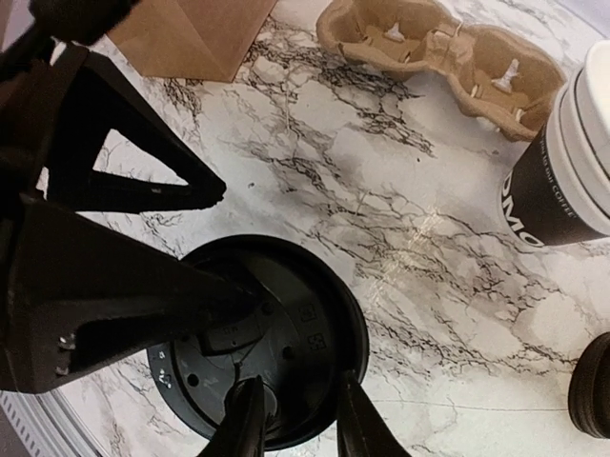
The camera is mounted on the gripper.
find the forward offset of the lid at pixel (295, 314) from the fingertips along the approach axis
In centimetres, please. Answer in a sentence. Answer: The forward distance from the fingertips along the tool axis to the lid at pixel (295, 314) is 2.4 centimetres.
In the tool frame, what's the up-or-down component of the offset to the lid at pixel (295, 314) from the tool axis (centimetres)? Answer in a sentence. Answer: According to the wrist camera, the lid at pixel (295, 314) sits relative to the claw's center line at 1.2 centimetres up.
